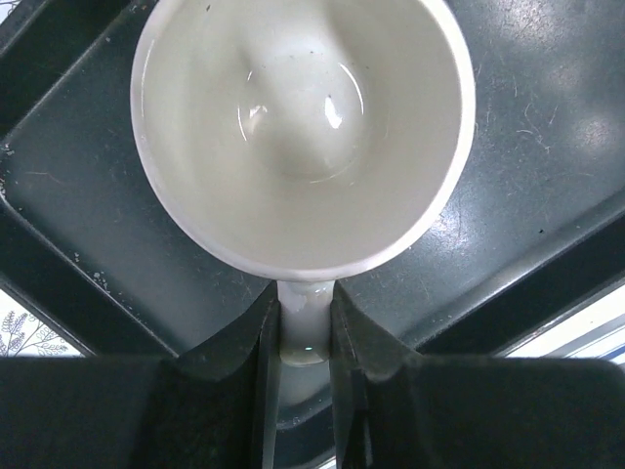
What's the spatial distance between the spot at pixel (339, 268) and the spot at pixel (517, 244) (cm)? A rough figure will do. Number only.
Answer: 13
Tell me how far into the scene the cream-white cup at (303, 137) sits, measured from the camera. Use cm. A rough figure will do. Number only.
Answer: 16
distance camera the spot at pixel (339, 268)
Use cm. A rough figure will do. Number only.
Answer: 10
